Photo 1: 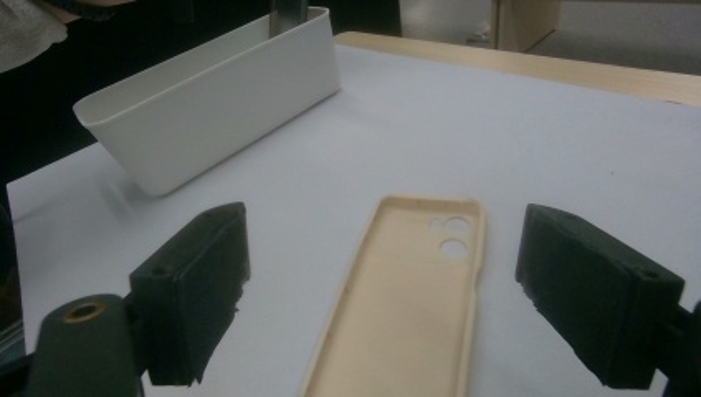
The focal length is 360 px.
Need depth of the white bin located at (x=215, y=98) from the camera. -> approximately 35.3 cm
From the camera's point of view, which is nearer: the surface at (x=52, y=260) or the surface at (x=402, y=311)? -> the surface at (x=402, y=311)
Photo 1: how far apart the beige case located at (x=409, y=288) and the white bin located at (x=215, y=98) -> approximately 26.2 cm
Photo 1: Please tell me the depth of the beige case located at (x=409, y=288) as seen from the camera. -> approximately 22.8 cm
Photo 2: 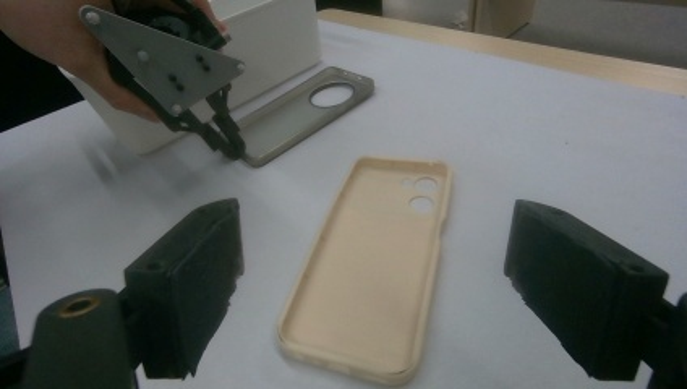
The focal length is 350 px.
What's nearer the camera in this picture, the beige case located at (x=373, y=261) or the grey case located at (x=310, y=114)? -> the beige case
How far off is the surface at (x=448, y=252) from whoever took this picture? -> approximately 22.8 cm
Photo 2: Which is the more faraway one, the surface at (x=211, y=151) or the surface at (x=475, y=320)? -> the surface at (x=211, y=151)
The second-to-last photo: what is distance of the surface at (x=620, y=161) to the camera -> approximately 26.8 cm
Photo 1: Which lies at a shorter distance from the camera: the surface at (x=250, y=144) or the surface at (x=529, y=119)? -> the surface at (x=529, y=119)
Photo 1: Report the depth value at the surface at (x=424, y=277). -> approximately 23.1 cm
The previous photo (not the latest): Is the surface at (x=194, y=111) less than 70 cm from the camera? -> yes
